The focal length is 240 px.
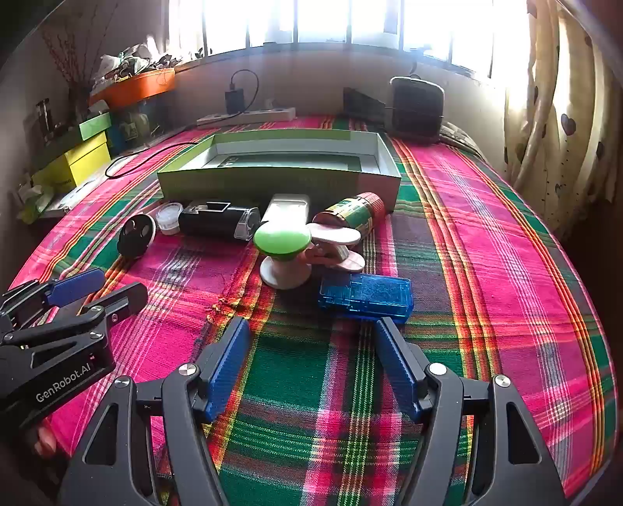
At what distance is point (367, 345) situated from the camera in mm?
118

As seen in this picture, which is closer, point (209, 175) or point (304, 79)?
point (209, 175)

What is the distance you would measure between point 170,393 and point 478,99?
0.802 m

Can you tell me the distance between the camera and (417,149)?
36.3 cm

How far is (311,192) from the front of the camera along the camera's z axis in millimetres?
204

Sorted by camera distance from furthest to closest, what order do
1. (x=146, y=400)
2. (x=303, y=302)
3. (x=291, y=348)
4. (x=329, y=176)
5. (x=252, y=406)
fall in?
(x=329, y=176) > (x=303, y=302) > (x=291, y=348) > (x=252, y=406) > (x=146, y=400)

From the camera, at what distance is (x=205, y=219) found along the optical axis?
172mm

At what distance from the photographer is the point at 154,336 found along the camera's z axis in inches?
4.61

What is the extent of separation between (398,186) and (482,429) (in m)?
0.187

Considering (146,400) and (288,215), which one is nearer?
(146,400)

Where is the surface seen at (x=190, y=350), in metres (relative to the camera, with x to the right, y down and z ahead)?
(-0.066, 0.049, 0.114)

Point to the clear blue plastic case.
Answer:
(366,298)

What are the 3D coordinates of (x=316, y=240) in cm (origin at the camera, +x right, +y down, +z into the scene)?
(0.4, -1.2, 14.0)

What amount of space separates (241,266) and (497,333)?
7.07 inches

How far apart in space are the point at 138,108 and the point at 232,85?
0.277 metres

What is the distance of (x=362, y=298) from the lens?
124 millimetres

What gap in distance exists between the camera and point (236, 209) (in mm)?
172

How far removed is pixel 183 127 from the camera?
23.39 inches

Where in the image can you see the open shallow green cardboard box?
[280,177]
